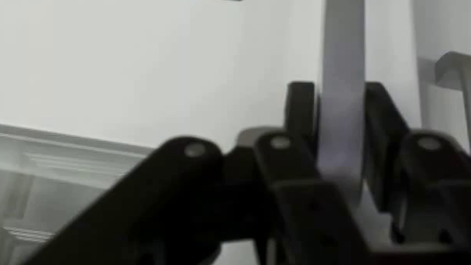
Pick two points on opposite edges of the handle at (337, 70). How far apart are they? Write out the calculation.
Physical size ≈ 1.3 cm
Edge pixels: (321, 70), (365, 70)
Size in the image = 365 - 321 = 44 px
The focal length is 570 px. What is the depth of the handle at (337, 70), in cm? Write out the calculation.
Depth = focal length × physical size / size in the image = 570 × 1.3 / 44 = 16.8 cm
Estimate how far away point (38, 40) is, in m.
0.19
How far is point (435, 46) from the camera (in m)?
0.25
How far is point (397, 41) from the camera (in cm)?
19.8
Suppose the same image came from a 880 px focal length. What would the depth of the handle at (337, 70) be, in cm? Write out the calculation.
Depth = focal length × physical size / size in the image = 880 × 1.3 / 44 = 26.0 cm
